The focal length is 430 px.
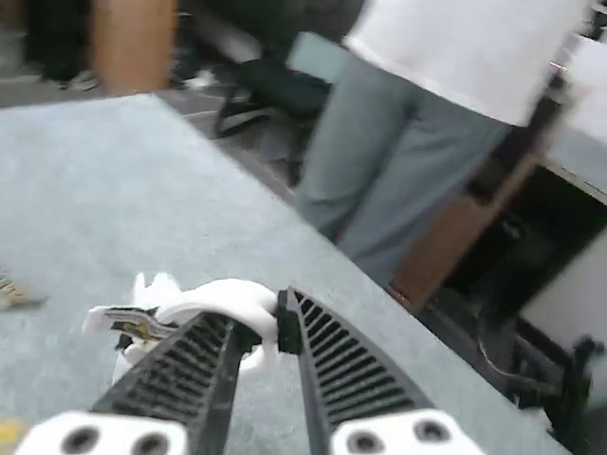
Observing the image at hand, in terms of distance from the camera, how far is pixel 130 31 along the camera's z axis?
6.365 ft

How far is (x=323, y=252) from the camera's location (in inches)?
25.38

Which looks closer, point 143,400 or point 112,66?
point 143,400

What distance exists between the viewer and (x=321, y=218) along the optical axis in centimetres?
110.7

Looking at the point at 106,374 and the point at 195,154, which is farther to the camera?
the point at 195,154

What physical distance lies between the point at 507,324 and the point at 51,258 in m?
1.79

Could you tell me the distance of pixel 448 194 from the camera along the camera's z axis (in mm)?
968

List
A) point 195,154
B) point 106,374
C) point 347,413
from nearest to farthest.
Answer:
point 347,413 < point 106,374 < point 195,154

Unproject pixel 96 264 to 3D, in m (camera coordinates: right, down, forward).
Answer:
(-0.231, 0.047, 0.497)

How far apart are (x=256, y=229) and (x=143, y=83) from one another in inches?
71.12

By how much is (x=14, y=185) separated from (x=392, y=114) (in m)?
0.68

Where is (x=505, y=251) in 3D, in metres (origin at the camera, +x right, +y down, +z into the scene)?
(0.804, 0.105, 1.669)

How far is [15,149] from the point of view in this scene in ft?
1.95

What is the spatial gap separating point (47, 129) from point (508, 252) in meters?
1.58

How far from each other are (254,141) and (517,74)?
5.069 feet

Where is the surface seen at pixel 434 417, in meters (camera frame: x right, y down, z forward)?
(0.024, 0.034, 0.076)

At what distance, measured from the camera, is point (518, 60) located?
2.367 feet

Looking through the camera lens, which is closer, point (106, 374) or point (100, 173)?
point (106, 374)

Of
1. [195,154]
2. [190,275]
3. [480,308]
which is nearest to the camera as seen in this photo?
[190,275]

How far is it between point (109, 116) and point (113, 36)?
57.09 inches

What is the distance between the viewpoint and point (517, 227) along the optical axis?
1.60m

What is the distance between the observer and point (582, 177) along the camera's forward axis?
4.140ft

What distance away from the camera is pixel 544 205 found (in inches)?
59.12
